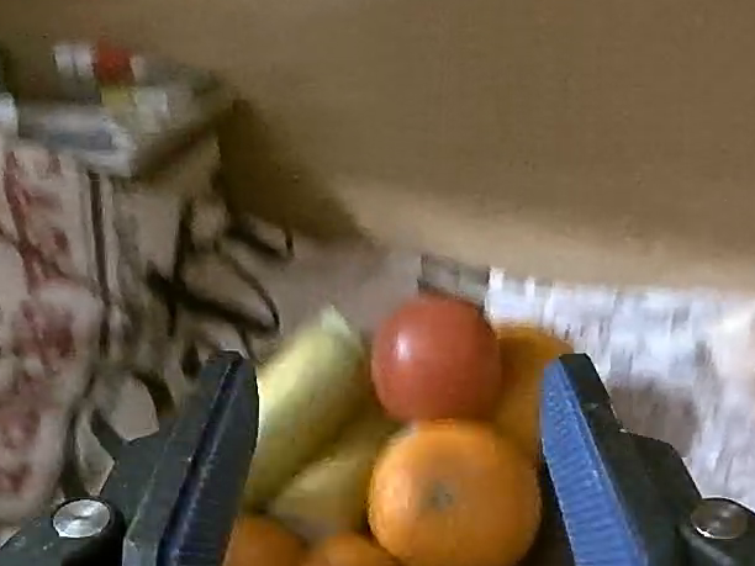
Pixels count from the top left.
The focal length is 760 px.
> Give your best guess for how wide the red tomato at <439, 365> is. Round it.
5 centimeters
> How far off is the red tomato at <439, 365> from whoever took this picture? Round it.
27 centimeters
